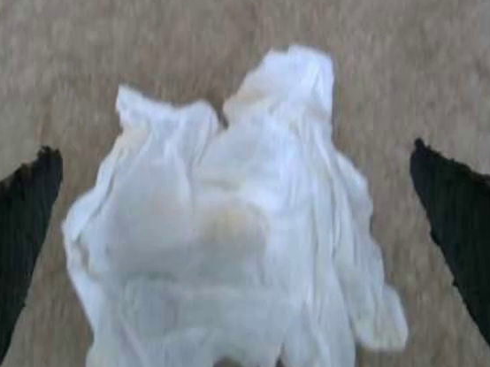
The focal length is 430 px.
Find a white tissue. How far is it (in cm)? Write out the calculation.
Pixel: (230, 237)
Endpoints: (80, 301), (372, 232)
Apparent span = √((372 − 80)² + (301 − 232)²) = 300 px
Real span ≈ 10.2 cm
Depth = focal length × real span / apparent span = 430 × 10.2 / 300 = 14.6 cm
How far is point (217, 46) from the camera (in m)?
0.176
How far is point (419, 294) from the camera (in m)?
0.160
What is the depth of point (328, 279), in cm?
14.2
